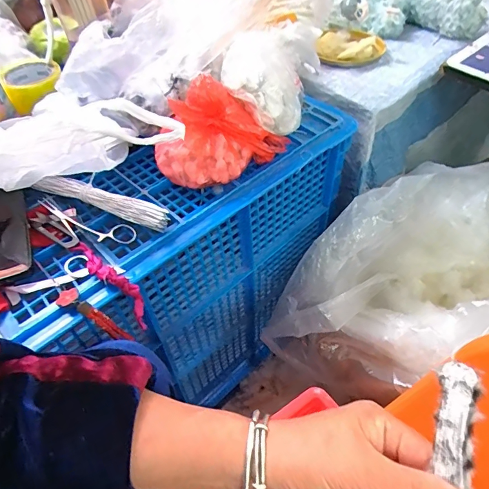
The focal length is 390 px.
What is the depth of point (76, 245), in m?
0.480
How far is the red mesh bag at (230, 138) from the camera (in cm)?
51.0
